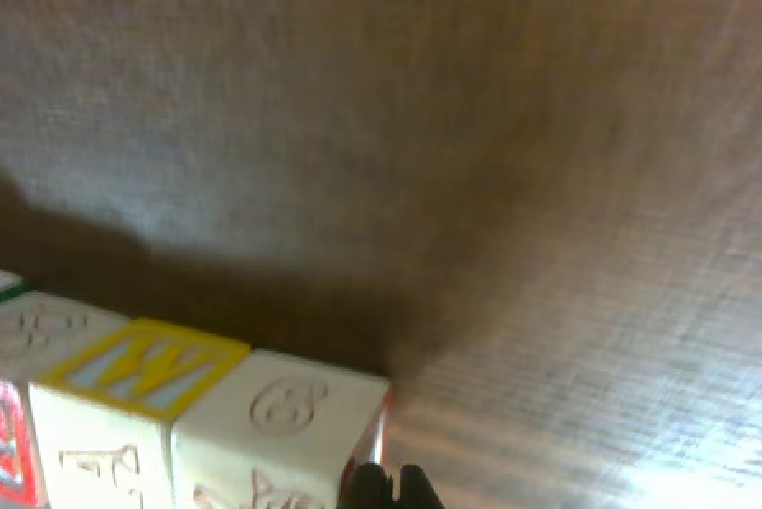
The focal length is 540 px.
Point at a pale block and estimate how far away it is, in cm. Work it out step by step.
Position in the image: (274, 435)
Edges: (172, 431), (341, 487)
Size in pixels = √((341 − 172)² + (487 − 431)²) = 178 px
Physical size ≈ 3.0 cm
Distance = focal length × physical size / size in pixels = 540 × 3.0 / 178 = 9.1 cm
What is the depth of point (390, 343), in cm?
10.6
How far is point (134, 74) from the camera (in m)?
0.101
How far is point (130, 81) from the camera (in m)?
0.102
